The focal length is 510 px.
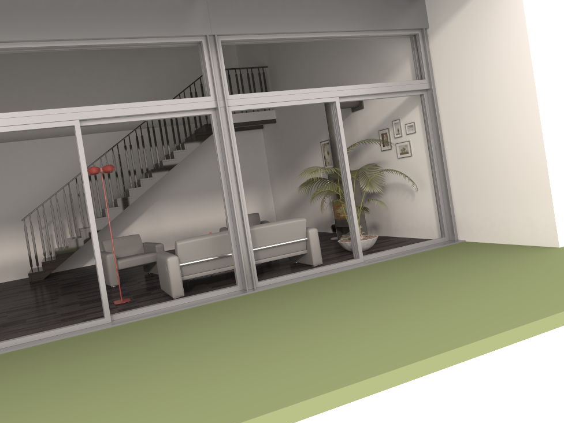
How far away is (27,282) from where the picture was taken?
33.9 feet

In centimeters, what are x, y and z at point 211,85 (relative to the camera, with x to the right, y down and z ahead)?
(-84, -149, 598)

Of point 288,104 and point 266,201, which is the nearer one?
point 288,104

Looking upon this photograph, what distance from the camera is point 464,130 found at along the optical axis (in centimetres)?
694

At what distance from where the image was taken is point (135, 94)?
1315 centimetres

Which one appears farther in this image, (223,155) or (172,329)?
(223,155)

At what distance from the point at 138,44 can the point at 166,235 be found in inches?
287

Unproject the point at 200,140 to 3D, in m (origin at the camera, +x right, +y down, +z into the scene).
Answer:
(-1.90, -1.64, 11.79)

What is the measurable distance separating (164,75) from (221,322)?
10061 mm

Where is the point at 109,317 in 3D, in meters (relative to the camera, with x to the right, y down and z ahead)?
(-1.85, 1.14, 5.53)

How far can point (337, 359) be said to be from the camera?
11.5 ft

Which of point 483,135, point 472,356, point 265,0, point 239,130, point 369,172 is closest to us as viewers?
point 472,356

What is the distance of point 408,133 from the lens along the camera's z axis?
7997mm

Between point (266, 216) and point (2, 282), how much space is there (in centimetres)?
627

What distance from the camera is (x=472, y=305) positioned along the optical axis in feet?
13.9

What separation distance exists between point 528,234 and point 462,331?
10.5ft

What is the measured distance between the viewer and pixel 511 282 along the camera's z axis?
4.73 m

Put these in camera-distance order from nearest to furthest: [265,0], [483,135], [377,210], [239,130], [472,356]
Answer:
[472,356] < [265,0] < [483,135] < [377,210] < [239,130]

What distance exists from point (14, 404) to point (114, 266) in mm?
4518

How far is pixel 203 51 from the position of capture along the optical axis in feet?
19.6

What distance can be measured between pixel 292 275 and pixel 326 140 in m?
4.68

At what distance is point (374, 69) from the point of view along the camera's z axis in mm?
8535

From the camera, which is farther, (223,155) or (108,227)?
(108,227)
